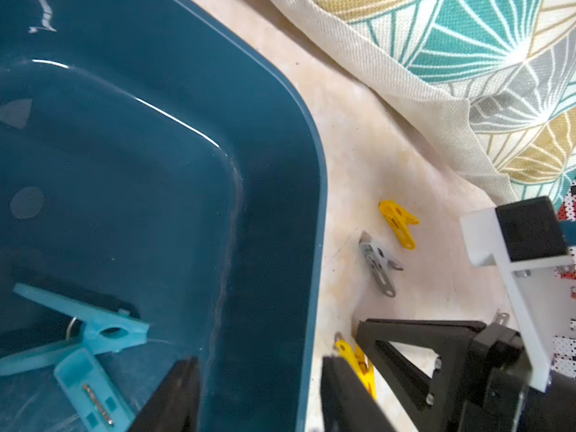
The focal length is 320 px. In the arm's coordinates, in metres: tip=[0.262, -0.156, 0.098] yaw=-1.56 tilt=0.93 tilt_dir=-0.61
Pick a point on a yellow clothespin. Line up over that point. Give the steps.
Yellow clothespin: pixel (400, 218)
Going straight down, the gripper lands at: (156, 337)
Offset right in the picture: about 0.224 m
Offset up in the picture: about 0.077 m
Picture right, in the arm's axes = (cos(yaw), sin(yaw)) = (cos(-1.56), sin(-1.56)) = (0.011, -1.000)
Picture up, in the arm's axes = (-sin(yaw), cos(yaw)) = (1.000, 0.011)
Move = offset right * picture right + offset up * picture up = 0.224 * (0.011, -1.000) + 0.077 * (1.000, 0.011) = (0.079, -0.223) m
Goal = tip + move = (0.262, -0.156) + (0.079, -0.223) = (0.341, -0.379) m
Distance to move = sqrt(0.079^2 + (-0.223)^2) = 0.237 m
Lined up already (within 0.02 m)? 0.237 >= 0.02, so no
